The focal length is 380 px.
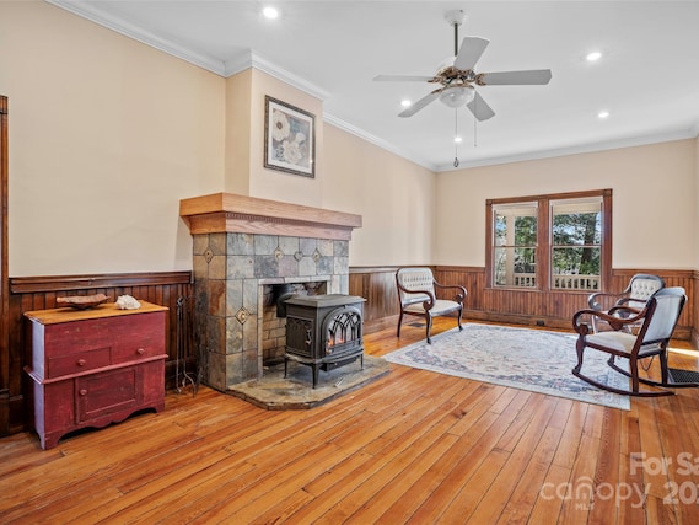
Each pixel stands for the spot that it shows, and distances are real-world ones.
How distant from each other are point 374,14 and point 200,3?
126 centimetres

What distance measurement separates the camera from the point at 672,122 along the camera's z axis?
4.89 metres

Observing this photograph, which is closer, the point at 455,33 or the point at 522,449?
the point at 522,449

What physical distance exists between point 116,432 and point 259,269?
1.55m

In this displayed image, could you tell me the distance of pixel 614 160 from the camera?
228 inches

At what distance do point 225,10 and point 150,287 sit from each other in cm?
225

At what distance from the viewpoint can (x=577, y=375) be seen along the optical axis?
354 cm

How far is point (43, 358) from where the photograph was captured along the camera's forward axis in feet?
7.80

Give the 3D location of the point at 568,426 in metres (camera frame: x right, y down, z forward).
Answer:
(1.53, 1.14, 2.59)

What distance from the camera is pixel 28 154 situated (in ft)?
8.64

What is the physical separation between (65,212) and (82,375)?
1.18 metres

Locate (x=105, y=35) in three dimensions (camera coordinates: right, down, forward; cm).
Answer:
(-187, -175, 299)

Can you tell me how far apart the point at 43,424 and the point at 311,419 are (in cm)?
162

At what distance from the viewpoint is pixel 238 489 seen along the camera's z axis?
194 centimetres

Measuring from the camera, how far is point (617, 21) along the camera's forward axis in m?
2.82

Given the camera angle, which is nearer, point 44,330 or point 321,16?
point 44,330

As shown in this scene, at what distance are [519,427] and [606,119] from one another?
14.3 feet

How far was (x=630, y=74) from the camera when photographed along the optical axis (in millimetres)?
3629

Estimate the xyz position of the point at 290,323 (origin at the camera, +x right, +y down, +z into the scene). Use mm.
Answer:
(-534, 562, 3496)

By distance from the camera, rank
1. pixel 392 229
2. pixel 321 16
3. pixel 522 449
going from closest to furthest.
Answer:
pixel 522 449 < pixel 321 16 < pixel 392 229

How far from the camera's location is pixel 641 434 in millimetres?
2446

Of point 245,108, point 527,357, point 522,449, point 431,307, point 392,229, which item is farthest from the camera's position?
point 392,229

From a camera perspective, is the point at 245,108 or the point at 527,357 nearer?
the point at 245,108
